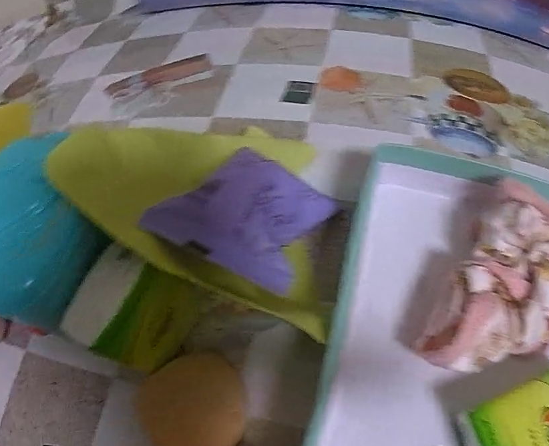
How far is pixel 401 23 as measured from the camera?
33.0 centimetres

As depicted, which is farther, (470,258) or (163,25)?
(163,25)

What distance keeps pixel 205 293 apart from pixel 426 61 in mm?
247

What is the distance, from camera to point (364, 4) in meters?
0.349

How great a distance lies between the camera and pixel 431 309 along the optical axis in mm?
184

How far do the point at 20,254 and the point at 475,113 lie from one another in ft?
0.919

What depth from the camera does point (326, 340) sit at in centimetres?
15.8

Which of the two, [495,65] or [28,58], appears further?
[28,58]

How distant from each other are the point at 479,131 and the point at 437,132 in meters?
0.032

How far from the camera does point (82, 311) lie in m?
0.139

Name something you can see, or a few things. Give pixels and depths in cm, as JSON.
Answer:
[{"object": "white tray", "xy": [379, 392], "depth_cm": 16.6}, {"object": "tan round sponge", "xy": [191, 406], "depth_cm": 16.1}, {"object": "green tissue pack", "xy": [539, 439], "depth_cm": 12.3}, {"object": "pink floral cloth", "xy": [499, 286], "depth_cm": 16.5}, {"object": "yellow-green cloth", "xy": [165, 179], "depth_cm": 17.8}, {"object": "purple cloth", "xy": [240, 211], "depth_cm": 15.5}]

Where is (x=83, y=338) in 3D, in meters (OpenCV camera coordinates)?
(-0.070, 0.040, 0.133)

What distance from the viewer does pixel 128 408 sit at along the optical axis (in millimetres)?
176

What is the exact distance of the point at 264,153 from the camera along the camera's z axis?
0.787 feet

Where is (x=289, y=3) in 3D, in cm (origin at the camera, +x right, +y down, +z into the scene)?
(1.9, -22.4, 37.0)

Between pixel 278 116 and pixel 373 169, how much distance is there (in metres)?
0.097

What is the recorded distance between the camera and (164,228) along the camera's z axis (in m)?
0.151

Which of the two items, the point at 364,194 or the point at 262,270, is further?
the point at 364,194
